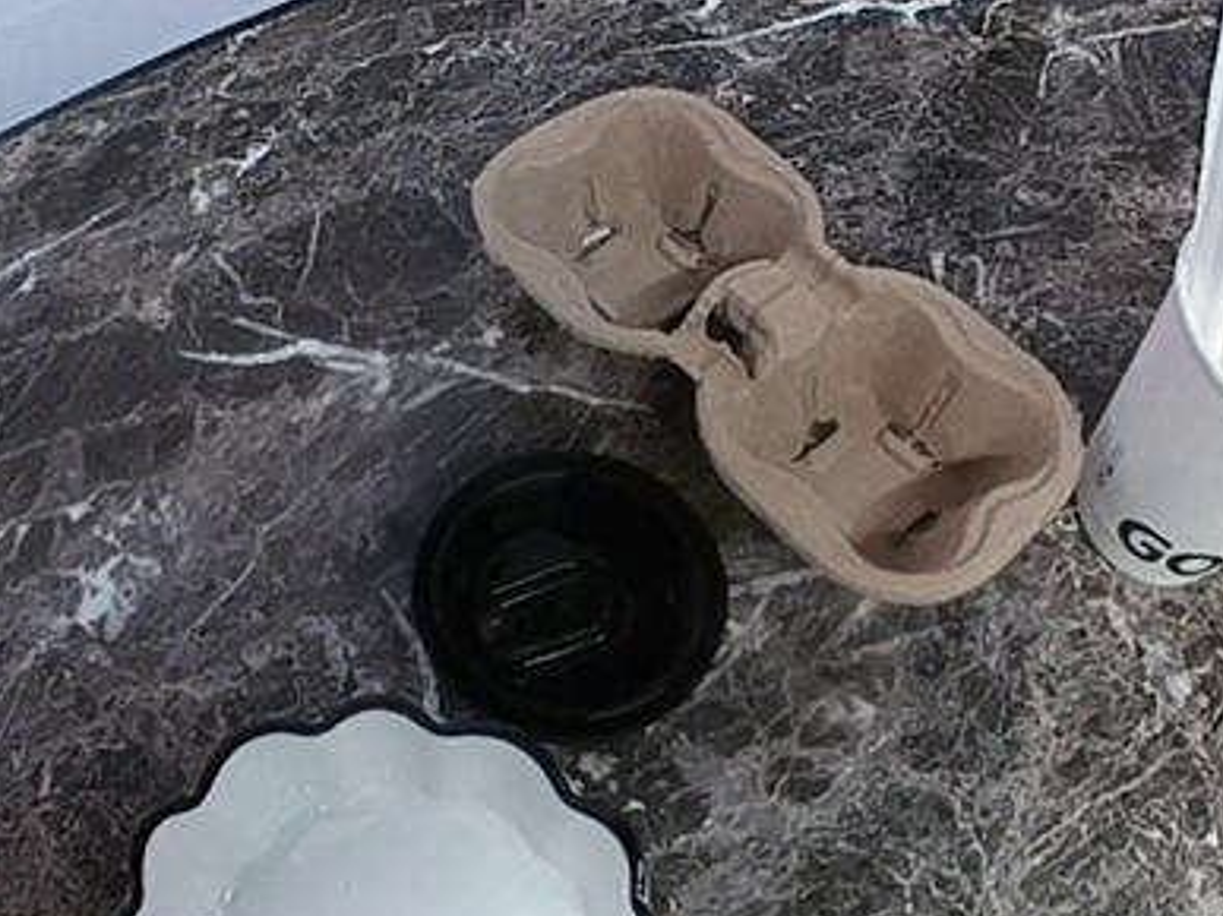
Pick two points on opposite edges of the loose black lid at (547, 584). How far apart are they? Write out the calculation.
Real size ≈ 8.8 cm
Edges: (434, 522), (705, 672)
Size in the image = √((705 - 434)² + (672 - 522)²) = 310 px
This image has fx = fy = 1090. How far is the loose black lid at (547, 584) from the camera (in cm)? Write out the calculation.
Depth = focal length × real size / size in the image = 1090 × 8.8 / 310 = 30.9 cm
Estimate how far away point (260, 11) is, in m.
0.465
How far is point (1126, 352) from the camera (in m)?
0.397
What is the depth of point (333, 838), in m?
0.272
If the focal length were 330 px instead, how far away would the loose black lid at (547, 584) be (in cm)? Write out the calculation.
Depth = focal length × real size / size in the image = 330 × 8.8 / 310 = 9.4 cm
